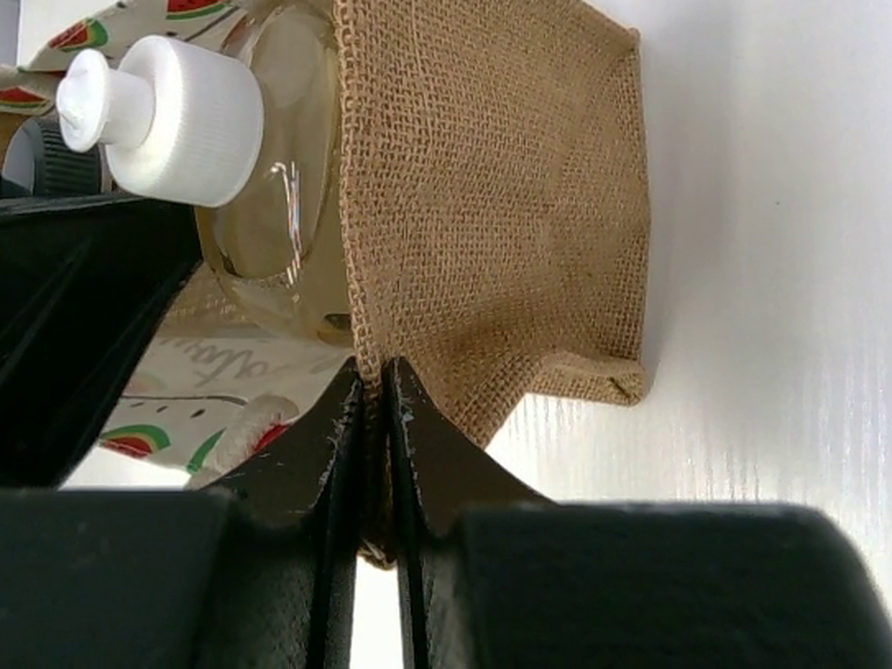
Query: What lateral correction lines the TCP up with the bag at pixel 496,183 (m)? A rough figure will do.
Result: 0.03 to the right
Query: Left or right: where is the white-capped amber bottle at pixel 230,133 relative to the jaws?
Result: left
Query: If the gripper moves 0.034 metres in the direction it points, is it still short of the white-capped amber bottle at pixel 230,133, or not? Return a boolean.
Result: false
